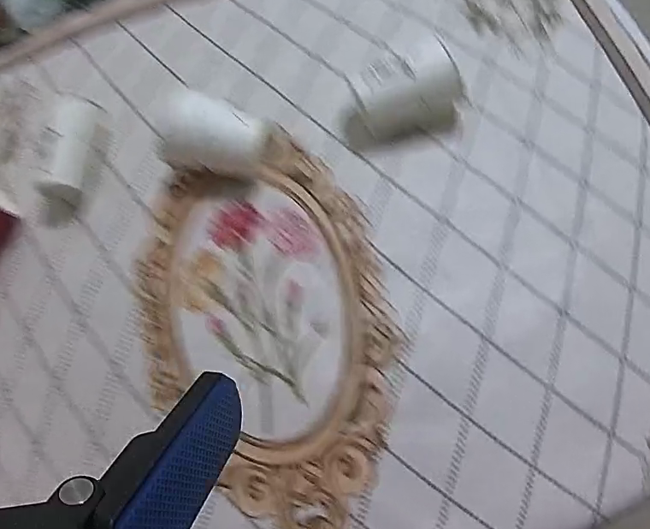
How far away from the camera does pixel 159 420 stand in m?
0.40

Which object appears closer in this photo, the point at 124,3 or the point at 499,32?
the point at 499,32

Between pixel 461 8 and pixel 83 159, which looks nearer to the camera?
pixel 83 159

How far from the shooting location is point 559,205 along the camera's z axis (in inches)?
16.53

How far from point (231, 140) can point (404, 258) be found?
6.76 inches

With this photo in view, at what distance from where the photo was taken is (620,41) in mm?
478

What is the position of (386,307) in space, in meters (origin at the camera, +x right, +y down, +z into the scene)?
(0.047, 0.034, 0.410)

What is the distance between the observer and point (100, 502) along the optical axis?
0.08m

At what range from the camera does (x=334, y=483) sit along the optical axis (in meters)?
0.37

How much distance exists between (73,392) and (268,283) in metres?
0.20

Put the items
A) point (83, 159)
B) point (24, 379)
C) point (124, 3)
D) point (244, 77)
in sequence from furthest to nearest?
point (124, 3) > point (244, 77) > point (83, 159) > point (24, 379)

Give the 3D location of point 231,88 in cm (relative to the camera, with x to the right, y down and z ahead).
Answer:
(-10.2, -17.4, 51.3)

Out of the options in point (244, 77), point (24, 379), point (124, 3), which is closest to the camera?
point (24, 379)

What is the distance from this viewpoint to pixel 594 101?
0.46 m

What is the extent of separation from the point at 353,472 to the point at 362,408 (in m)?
0.05

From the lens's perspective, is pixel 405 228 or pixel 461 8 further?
pixel 461 8

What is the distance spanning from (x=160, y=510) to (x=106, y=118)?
1.720 ft

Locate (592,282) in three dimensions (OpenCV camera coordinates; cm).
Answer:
(21.6, 1.7, 39.1)

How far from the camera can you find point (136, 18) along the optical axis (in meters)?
0.58

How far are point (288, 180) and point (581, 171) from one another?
26.5 cm

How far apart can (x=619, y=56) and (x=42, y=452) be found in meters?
0.70

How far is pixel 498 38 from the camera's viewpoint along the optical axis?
498mm

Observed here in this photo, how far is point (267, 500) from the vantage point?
36.8 cm
